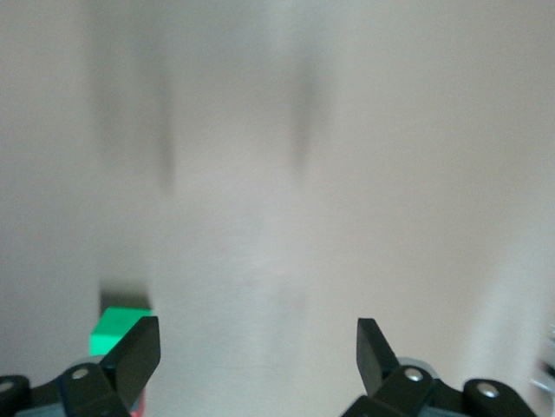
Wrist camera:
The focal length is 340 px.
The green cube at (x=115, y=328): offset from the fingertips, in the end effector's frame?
10.9 cm to the left, 2.9 cm down, 7.5 cm forward
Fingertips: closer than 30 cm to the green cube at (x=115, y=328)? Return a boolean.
true
